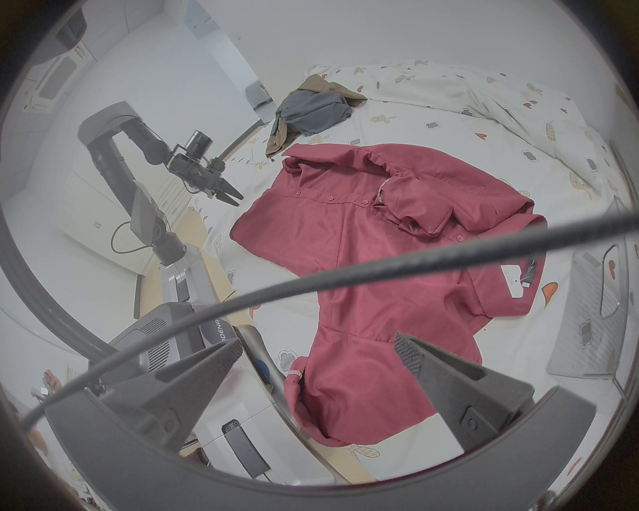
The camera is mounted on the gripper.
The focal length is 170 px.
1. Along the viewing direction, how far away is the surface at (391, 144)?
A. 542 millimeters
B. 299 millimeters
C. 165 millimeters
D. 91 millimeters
B
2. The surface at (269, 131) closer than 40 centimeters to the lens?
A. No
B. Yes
A
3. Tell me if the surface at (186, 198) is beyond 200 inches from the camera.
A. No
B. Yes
A
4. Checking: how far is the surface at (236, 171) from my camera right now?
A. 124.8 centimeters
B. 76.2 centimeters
B
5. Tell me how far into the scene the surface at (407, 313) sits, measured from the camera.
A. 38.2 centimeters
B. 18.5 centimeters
B
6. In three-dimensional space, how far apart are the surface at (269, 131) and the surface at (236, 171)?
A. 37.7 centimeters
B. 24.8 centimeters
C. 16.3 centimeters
A
